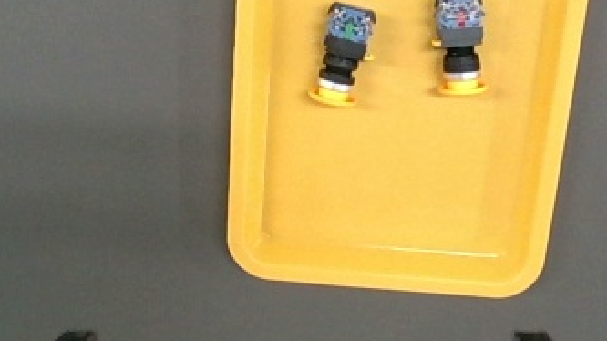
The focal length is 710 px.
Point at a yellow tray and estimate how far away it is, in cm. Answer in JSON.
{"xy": [416, 188], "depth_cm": 60.4}
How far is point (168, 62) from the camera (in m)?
0.584
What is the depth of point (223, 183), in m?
0.609
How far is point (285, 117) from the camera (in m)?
0.590
